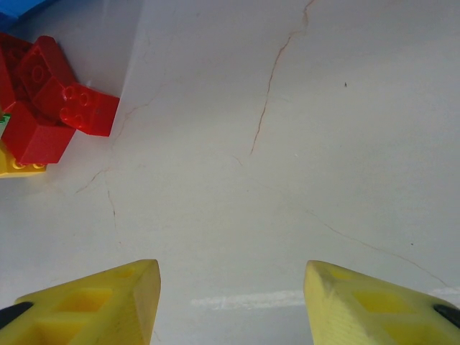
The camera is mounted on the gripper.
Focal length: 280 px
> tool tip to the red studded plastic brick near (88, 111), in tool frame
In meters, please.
It's 0.102 m to the left, 0.022 m up and 0.128 m forward.
